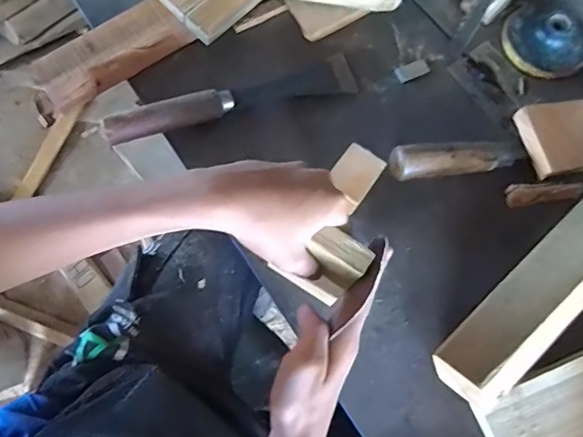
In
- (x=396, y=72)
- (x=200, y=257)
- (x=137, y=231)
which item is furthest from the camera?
(x=396, y=72)

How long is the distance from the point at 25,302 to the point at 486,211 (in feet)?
3.530

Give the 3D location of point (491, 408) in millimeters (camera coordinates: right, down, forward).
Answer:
(163, 157, 401)

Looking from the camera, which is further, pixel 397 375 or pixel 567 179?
pixel 567 179

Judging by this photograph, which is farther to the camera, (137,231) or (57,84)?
(57,84)

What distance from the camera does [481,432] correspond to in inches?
16.23

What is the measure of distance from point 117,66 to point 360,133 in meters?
0.265

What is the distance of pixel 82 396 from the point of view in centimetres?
38.5

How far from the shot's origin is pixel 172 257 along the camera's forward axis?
45.7 cm

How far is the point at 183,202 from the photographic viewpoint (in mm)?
280

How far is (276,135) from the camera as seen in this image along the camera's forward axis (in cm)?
48.8

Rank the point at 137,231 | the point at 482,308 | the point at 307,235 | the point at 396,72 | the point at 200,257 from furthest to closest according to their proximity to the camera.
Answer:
the point at 396,72 → the point at 200,257 → the point at 482,308 → the point at 307,235 → the point at 137,231

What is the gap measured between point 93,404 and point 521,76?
53.2cm

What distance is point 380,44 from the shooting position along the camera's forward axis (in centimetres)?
52.6

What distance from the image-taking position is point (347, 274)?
0.319 m

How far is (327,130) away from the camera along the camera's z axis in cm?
49.2

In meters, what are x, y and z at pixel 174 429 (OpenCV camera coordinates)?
(-0.090, 0.159, 0.351)

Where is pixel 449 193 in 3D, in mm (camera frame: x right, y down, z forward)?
(154, -25, 481)

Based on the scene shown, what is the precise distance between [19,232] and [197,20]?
30.8cm

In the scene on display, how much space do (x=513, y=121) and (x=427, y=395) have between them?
284 millimetres

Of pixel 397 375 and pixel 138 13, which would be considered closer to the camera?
pixel 397 375

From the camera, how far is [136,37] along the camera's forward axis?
1.592ft

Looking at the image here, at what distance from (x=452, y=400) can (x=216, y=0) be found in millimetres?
449
